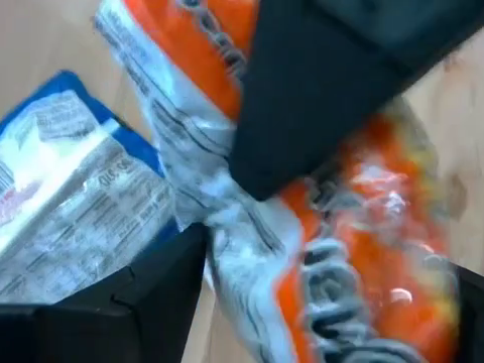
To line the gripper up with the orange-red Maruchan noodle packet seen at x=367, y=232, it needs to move 13 millimetres right.
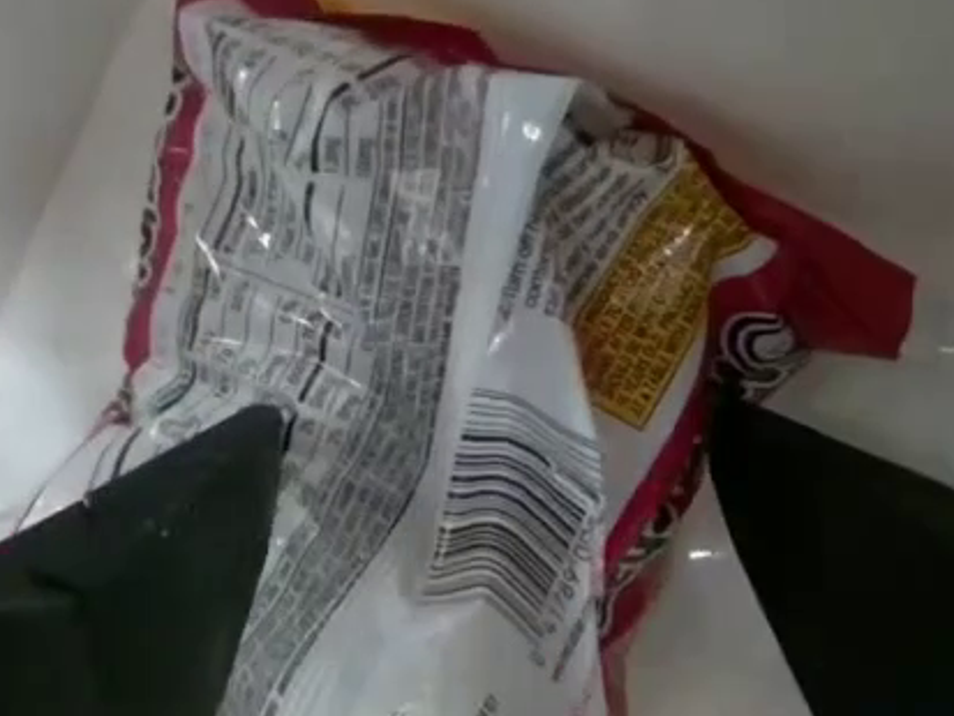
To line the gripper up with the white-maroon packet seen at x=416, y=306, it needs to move 12 millimetres left.
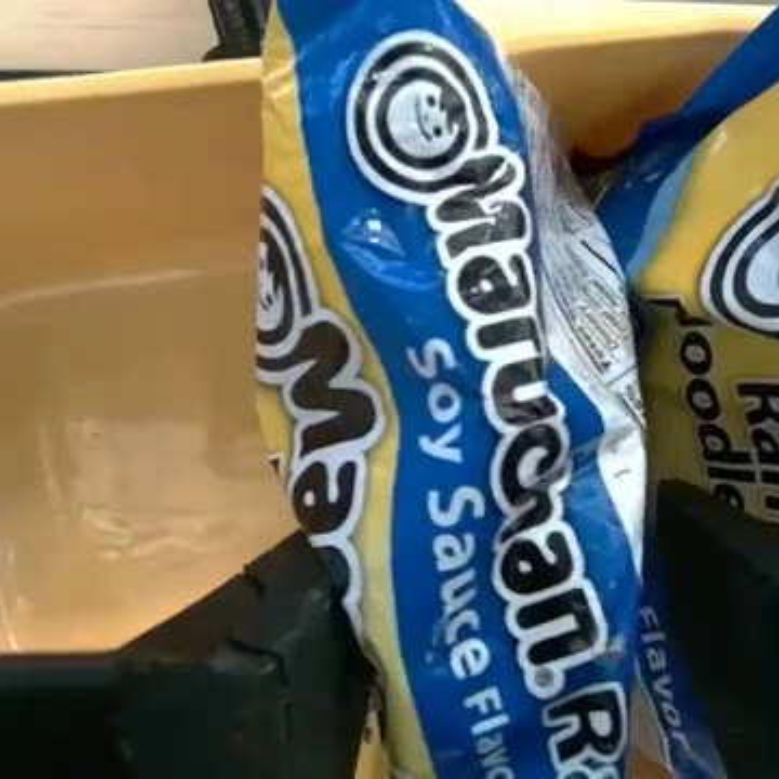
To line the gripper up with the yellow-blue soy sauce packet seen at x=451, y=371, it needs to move 12 millimetres left.
